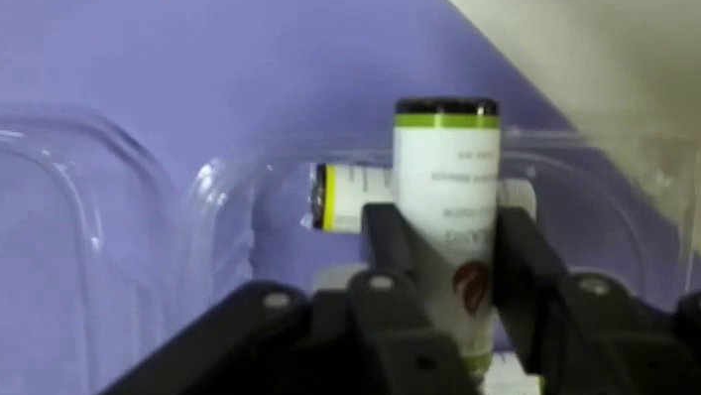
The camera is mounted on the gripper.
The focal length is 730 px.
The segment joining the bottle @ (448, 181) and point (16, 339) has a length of 200 mm.
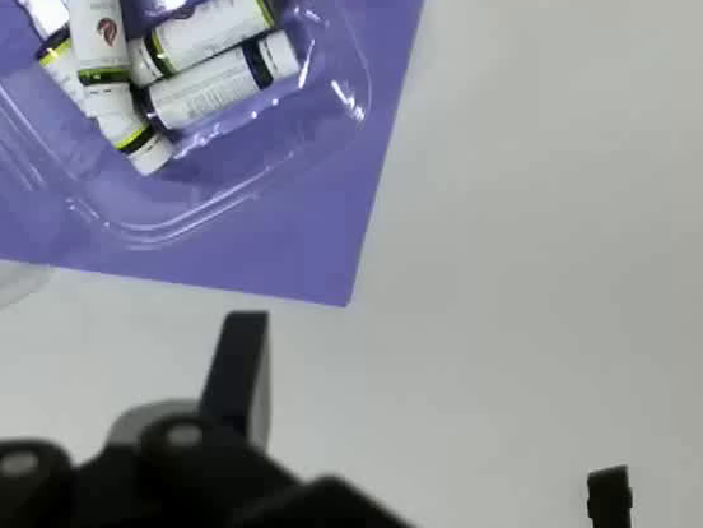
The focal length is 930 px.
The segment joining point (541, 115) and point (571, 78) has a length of 24 mm.
